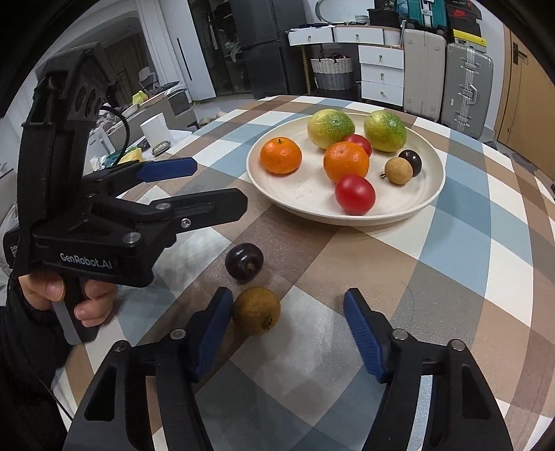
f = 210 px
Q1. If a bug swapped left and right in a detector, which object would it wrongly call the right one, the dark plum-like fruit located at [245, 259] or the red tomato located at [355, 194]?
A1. the dark plum-like fruit

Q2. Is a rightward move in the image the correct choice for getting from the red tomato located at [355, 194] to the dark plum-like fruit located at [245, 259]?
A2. no

